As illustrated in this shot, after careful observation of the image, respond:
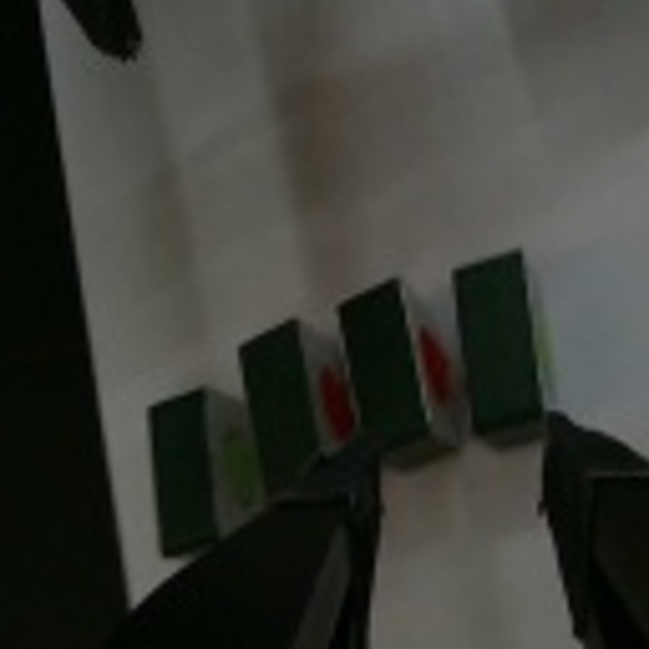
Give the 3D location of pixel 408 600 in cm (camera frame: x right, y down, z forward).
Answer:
(2.7, 6.6, 25.1)

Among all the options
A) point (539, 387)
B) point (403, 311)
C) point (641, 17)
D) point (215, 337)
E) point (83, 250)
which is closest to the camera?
point (539, 387)

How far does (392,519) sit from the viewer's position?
0.845 ft

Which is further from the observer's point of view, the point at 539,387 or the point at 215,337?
the point at 215,337

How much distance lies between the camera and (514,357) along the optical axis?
21.4cm

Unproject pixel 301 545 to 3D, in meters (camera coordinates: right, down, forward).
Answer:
(-0.003, 0.021, 0.100)

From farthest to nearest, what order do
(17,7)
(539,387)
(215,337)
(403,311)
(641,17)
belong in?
(17,7), (215,337), (641,17), (403,311), (539,387)

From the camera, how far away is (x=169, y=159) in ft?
1.046

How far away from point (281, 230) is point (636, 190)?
0.408ft

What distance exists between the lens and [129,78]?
0.334 metres

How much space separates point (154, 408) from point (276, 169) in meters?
0.083

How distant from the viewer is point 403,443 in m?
0.223

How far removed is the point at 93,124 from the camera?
33.7cm

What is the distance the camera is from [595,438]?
4.91 inches

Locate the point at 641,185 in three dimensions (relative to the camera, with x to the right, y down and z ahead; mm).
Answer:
(101, -33, 244)

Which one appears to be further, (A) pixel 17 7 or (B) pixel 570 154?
(A) pixel 17 7

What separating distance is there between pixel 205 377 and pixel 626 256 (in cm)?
15.1

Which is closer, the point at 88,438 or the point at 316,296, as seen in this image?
the point at 316,296

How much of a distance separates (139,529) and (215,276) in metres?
0.075

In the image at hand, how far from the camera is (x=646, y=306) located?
0.237 meters

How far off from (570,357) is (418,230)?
6.2 centimetres

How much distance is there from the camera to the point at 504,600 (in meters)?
0.239

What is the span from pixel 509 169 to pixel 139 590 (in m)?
0.172
